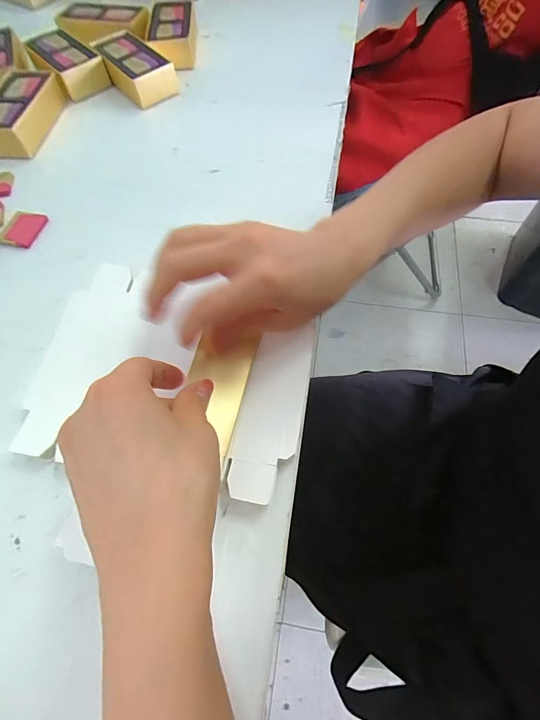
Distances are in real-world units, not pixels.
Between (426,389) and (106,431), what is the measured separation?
14.38 inches

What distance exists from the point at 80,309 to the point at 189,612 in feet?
0.749

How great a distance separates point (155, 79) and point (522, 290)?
114.8 centimetres

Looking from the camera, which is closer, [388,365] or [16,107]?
[16,107]

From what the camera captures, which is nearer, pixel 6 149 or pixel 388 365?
pixel 6 149

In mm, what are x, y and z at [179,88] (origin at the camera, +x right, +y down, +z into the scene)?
(-111, -334, 423)

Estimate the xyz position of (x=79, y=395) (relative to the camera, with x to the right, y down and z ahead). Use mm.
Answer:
(-134, 25, 242)

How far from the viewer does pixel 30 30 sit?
538mm

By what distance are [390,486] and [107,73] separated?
585 mm

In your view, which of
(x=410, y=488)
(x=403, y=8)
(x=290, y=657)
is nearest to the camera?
(x=410, y=488)

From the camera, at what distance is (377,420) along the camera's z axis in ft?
1.235

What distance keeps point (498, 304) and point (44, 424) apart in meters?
1.263

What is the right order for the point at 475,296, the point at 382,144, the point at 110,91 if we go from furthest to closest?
1. the point at 475,296
2. the point at 382,144
3. the point at 110,91

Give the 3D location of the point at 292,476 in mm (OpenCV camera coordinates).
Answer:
(15, 76, 225)

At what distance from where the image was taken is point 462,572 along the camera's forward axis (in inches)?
12.09

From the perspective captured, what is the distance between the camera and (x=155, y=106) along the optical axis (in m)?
0.414

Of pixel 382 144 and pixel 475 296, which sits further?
pixel 475 296

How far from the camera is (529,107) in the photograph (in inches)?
10.64

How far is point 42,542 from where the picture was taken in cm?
21.2

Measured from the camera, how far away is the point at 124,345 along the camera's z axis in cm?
25.5

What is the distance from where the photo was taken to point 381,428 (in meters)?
0.372

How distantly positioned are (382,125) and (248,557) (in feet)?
2.466

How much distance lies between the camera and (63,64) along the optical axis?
16.03 inches
